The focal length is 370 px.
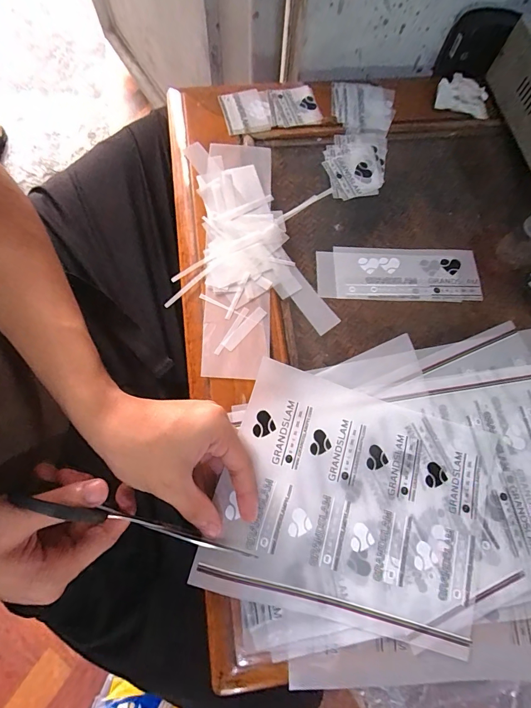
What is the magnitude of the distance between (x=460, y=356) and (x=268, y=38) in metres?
0.52

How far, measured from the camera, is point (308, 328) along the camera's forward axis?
397 millimetres

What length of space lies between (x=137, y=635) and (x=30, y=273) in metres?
0.32

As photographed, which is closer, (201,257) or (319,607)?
(319,607)

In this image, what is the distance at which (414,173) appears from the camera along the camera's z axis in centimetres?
46.9

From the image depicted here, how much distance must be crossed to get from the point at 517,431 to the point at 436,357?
0.10 m

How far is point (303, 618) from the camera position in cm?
29.9

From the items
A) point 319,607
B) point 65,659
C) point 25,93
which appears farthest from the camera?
point 25,93

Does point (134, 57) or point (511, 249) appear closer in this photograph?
point (511, 249)

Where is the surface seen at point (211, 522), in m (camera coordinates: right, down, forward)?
(-0.041, 0.130, 0.282)

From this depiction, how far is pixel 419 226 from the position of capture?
46.5 centimetres

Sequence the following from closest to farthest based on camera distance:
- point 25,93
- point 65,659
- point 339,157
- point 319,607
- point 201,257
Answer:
point 319,607
point 201,257
point 339,157
point 65,659
point 25,93

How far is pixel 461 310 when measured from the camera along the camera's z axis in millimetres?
432

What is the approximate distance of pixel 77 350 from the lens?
273 mm

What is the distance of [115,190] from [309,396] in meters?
0.35

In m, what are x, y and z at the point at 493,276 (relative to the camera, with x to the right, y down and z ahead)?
(0.284, -0.097, 0.457)

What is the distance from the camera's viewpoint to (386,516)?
327mm

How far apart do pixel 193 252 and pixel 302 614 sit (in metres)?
0.36

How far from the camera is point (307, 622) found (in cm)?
29.9

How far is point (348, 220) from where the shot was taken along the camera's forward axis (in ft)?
1.47

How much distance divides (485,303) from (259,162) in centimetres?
32.0

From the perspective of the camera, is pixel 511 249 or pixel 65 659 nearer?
pixel 511 249

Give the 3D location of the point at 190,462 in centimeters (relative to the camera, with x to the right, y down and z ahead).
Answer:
(-5.5, 8.0, 27.0)
